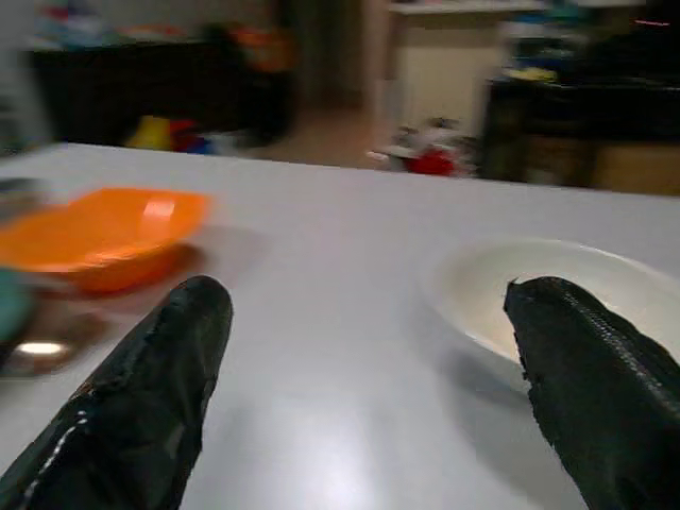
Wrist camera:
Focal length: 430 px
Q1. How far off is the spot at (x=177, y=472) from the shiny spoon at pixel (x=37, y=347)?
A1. Roughly 315 mm.

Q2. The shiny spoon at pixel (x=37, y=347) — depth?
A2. Roughly 313 mm.

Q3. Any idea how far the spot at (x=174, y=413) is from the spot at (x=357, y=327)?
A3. Roughly 278 mm.

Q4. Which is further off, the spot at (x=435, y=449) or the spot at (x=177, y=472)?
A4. The spot at (x=435, y=449).

